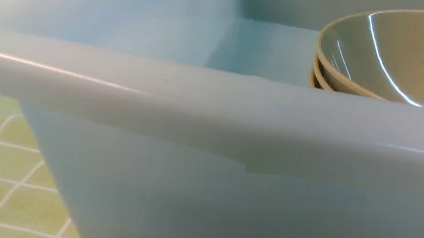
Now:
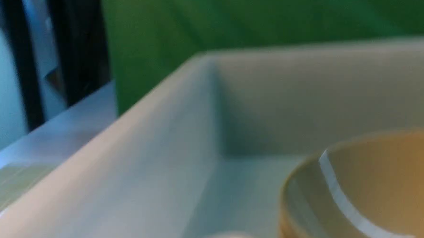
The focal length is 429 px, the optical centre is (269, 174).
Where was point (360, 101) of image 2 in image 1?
out of view
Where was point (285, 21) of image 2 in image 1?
out of view
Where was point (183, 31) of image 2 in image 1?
out of view
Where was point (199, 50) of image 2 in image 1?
out of view
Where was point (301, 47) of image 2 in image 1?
out of view
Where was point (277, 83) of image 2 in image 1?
out of view
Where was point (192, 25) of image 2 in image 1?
out of view
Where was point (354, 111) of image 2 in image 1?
out of view
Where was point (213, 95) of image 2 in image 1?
out of view
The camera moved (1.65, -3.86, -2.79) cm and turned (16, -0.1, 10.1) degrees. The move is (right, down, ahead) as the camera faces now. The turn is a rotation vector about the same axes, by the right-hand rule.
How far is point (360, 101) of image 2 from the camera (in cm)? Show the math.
Same point in image 1: out of view, so can't triangulate
Depth ~ 62.6 cm
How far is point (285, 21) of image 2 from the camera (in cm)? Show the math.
Same point in image 1: out of view, so can't triangulate
Depth ~ 64.5 cm
